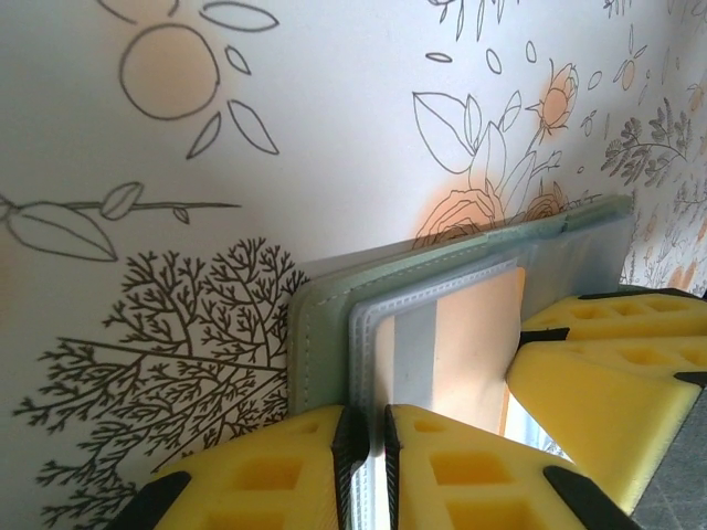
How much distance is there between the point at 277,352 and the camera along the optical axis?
0.080 m

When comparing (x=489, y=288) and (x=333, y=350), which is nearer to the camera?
(x=333, y=350)

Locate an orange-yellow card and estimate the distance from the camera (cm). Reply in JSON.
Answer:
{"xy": [475, 342], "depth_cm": 10.9}

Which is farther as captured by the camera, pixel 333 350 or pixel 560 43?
pixel 560 43

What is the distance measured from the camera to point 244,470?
7.0cm

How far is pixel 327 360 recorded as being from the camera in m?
0.084

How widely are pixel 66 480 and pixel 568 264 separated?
14.0 centimetres

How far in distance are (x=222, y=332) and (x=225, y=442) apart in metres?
0.022

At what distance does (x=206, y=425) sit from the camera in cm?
7.4

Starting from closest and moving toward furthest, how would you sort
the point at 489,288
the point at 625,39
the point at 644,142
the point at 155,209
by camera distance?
the point at 155,209
the point at 489,288
the point at 625,39
the point at 644,142

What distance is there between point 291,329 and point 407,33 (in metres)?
0.058

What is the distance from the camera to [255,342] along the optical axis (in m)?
0.076

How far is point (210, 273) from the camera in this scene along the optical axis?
6.6cm

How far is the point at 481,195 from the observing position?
0.108 metres

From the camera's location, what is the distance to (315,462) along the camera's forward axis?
2.59 inches

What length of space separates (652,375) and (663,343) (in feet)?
0.064

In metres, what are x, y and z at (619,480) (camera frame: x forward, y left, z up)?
(0.099, -0.061, -0.050)

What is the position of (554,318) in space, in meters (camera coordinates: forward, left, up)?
(0.132, -0.061, -0.016)
